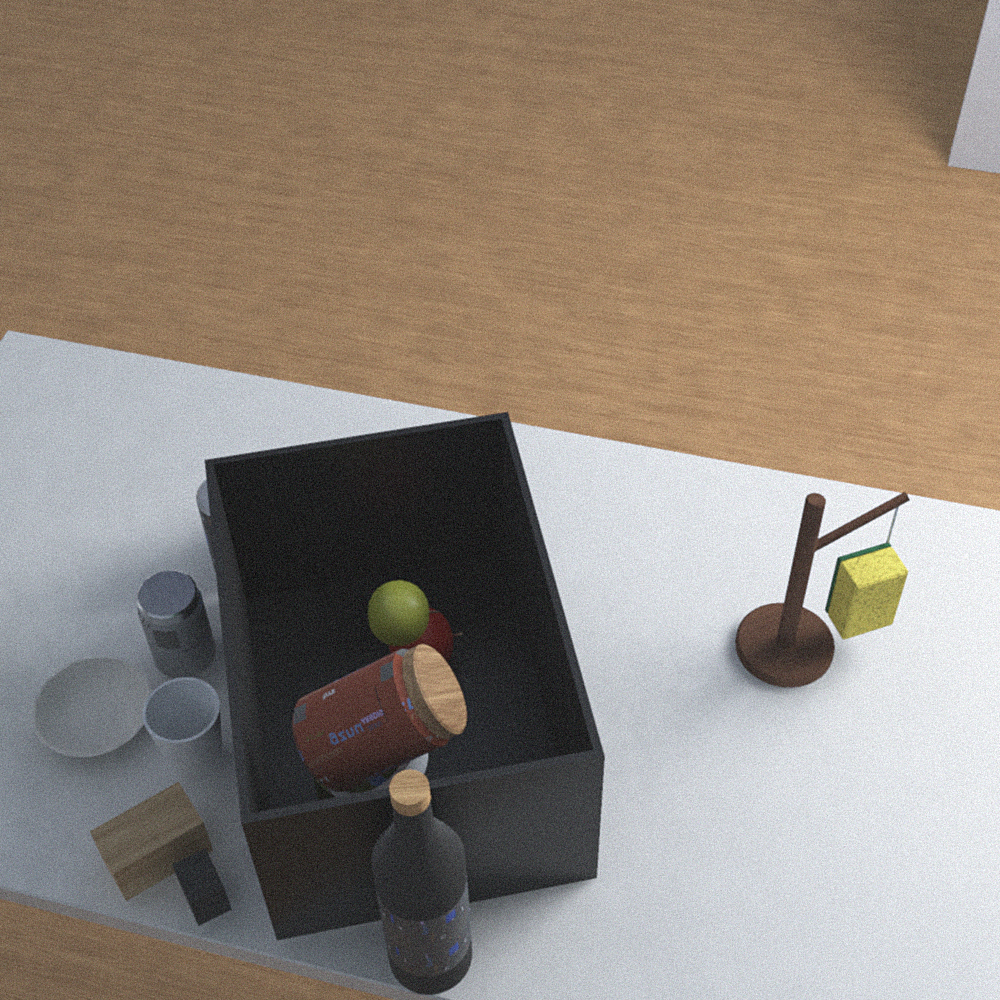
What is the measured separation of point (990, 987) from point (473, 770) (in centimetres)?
51.1

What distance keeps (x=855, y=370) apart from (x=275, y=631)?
1.680m

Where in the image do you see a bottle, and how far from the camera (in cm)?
[422, 892], 121.9 cm

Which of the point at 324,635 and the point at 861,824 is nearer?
the point at 861,824

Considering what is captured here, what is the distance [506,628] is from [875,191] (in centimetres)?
204.3

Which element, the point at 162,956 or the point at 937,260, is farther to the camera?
the point at 937,260

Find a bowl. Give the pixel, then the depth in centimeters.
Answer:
[91, 706], 156.2 centimeters

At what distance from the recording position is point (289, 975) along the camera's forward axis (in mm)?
2205

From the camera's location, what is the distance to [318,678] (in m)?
1.580

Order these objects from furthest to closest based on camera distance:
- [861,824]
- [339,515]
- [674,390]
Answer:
[674,390]
[339,515]
[861,824]

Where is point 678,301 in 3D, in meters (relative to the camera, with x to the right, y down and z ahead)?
(0.361, -0.401, 3.103)

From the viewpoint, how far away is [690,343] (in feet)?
9.922

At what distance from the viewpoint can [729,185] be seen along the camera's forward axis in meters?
3.338

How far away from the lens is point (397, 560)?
1.650 metres

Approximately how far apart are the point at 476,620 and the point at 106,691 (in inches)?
15.26

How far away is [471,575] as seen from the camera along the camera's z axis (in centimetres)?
166.2

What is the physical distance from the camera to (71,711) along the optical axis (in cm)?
155.9

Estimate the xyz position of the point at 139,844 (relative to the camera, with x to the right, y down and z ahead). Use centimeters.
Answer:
(-32.9, 31.5, 140.3)

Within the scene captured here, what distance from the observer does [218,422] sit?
5.971ft
